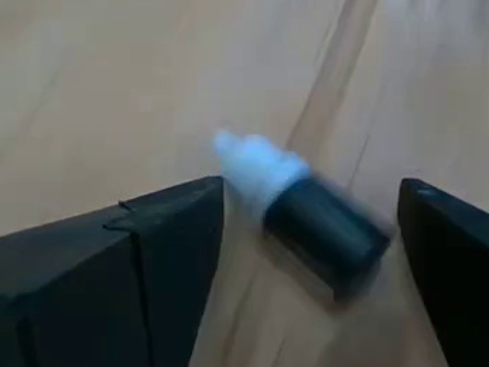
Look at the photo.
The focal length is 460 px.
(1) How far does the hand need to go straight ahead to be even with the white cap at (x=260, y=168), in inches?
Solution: Approximately 0.2 inches.
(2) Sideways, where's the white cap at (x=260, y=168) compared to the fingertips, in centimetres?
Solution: Estimate: 1.4 centimetres left.
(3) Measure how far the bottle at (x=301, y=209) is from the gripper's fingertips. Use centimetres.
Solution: Distance is 0.8 centimetres.
